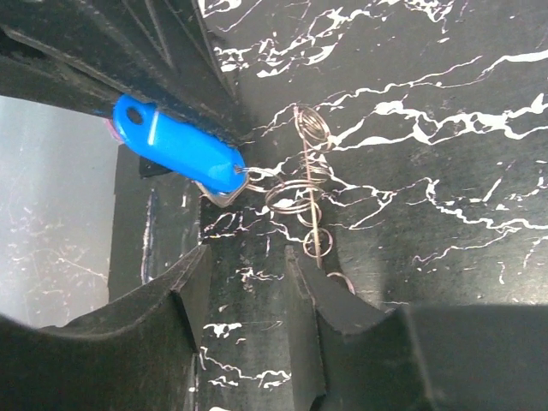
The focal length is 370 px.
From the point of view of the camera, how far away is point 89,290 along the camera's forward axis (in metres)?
0.40

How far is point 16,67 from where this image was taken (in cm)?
9.1

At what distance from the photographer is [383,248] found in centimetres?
26.2

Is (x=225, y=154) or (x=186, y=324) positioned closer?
(x=186, y=324)

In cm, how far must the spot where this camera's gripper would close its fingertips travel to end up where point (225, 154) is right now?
4.2

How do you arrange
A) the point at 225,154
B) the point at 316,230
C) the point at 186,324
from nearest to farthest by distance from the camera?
1. the point at 186,324
2. the point at 225,154
3. the point at 316,230

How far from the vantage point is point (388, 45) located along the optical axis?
30.5 centimetres

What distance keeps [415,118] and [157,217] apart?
25.9 centimetres

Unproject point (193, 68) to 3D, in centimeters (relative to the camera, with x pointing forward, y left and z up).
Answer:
(12.2, 2.7, 4.5)

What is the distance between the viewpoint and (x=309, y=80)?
33.4 cm

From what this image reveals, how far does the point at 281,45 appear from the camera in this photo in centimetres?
36.2

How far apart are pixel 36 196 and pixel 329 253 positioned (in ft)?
1.45

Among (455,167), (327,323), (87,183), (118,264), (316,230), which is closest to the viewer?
(327,323)

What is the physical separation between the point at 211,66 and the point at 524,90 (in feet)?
0.72

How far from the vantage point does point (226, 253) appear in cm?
32.5

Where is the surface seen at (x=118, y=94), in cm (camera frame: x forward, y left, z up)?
(10.7, 4.5, 3.2)

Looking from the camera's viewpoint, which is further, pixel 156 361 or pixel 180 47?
pixel 180 47

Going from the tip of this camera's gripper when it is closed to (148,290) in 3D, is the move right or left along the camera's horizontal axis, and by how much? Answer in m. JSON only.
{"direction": "left", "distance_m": 0.020}

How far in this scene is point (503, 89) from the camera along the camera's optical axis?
253 mm

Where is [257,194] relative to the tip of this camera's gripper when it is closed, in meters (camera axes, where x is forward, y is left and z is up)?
(0.178, 0.003, 0.029)

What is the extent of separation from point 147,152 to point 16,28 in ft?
0.14

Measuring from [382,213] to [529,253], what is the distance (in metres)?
0.09

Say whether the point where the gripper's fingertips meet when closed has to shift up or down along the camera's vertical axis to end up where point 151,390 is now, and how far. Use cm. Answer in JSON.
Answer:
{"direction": "down", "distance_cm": 1.7}

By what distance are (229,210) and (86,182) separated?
0.23 metres

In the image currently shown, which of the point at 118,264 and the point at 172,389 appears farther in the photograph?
the point at 118,264

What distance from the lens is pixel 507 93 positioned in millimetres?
251

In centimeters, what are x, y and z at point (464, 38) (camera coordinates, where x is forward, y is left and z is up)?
(27.6, -14.0, 12.3)
